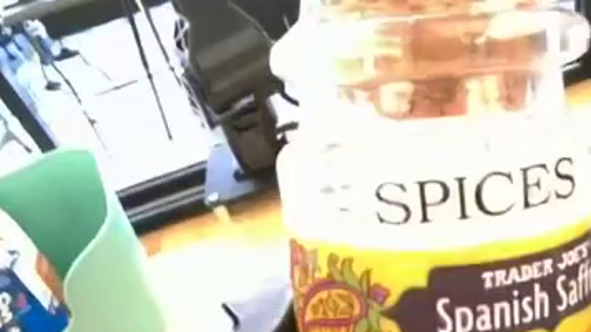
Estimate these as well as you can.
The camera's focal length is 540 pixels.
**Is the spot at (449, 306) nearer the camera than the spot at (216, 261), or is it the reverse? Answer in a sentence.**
That's the spot at (449, 306).

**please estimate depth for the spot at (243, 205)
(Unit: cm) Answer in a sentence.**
That's 55.8 centimetres.

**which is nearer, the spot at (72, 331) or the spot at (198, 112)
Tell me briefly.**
Closer: the spot at (72, 331)

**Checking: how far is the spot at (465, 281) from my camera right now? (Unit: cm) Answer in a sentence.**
It's 5.9 centimetres away.

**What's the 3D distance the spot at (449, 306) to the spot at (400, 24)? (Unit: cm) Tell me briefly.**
roughly 3.3 centimetres

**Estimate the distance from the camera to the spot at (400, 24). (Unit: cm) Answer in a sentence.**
It's about 6.0 centimetres away.

